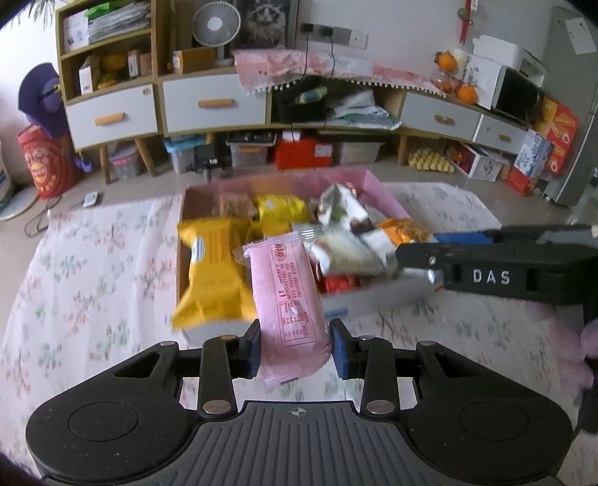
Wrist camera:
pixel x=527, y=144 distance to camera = 44.2 in.
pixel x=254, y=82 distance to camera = 31.2 in.
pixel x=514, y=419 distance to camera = 1.7 in.
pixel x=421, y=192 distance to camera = 17.5 in.
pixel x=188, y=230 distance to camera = 9.4 in.
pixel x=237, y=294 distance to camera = 7.7 in.
